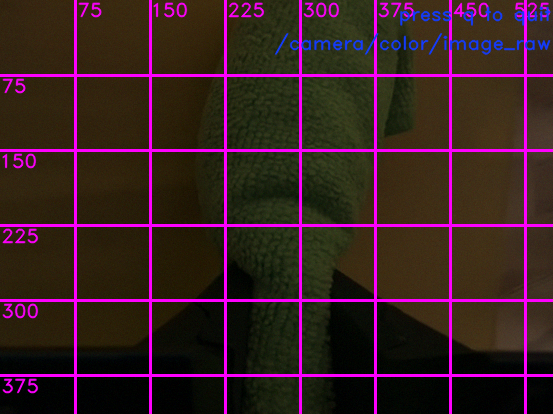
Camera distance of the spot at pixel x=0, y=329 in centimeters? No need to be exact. 9
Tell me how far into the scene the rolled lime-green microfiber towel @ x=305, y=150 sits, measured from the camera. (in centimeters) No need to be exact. 9
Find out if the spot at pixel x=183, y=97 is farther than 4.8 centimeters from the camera yes
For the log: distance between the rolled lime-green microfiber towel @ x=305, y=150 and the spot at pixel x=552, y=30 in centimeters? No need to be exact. 29
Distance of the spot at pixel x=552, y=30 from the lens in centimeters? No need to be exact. 28
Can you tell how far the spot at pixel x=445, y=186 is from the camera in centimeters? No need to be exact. 21
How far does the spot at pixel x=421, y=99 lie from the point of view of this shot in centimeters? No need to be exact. 19
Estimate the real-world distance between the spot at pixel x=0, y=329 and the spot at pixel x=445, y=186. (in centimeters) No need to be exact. 20
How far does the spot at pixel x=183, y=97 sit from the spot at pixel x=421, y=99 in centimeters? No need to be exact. 13
